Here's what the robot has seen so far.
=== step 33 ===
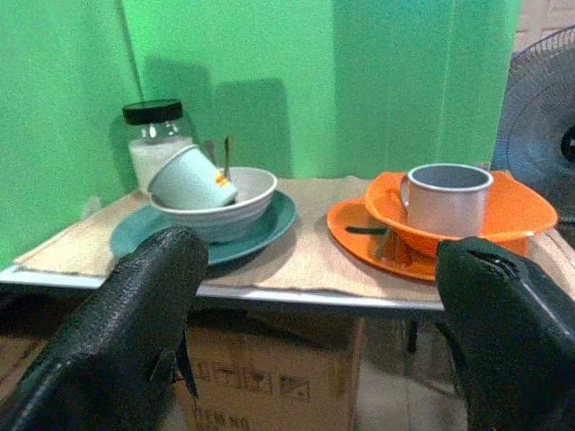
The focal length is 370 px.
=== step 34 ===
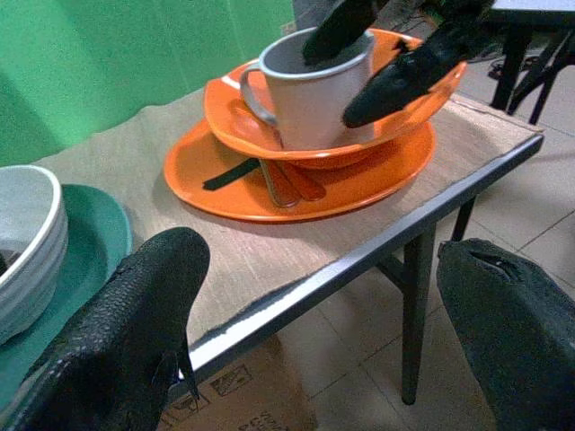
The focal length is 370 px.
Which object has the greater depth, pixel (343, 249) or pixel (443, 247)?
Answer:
Pixel (343, 249)
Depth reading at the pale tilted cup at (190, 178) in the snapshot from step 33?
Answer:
16.3 inches
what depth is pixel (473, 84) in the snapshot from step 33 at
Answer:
20.8 inches
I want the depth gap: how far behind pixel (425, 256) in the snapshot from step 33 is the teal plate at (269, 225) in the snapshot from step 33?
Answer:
3.2 inches
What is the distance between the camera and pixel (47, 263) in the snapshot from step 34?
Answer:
8.2 inches
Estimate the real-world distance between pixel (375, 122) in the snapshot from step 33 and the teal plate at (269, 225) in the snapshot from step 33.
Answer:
10.2 inches
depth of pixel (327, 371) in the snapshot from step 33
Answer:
22.1 inches
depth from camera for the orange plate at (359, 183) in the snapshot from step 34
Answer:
10.2 inches
